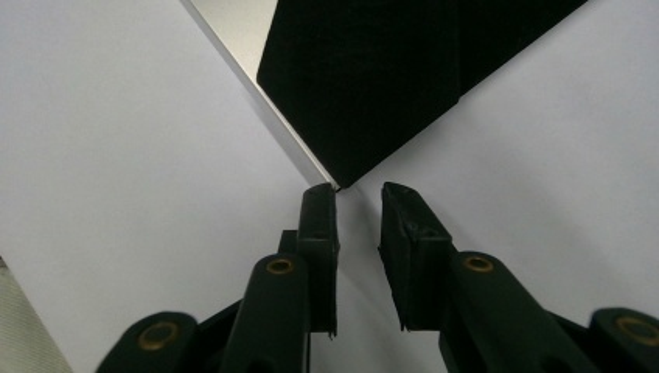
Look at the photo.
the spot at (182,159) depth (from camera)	12.8 cm
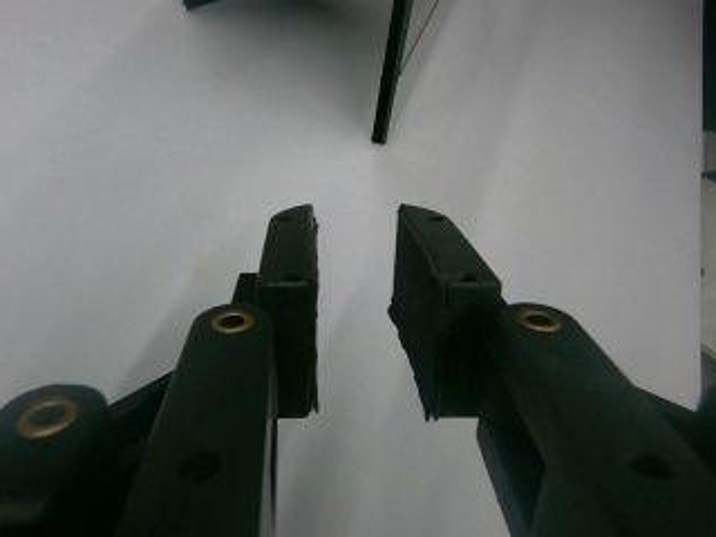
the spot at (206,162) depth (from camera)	15.7 cm
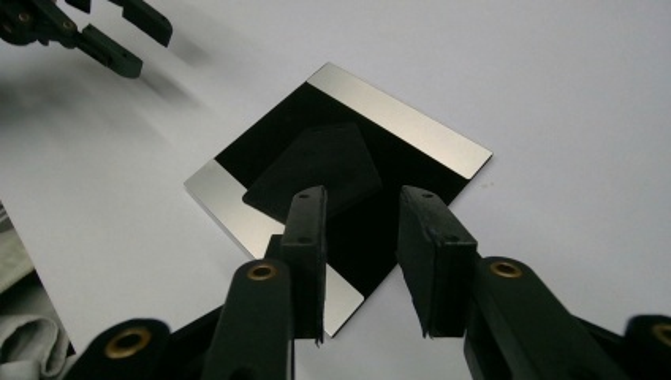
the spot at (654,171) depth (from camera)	21.4 cm
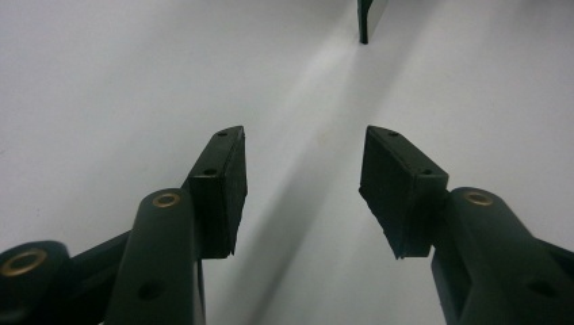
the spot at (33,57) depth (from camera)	15.4 cm
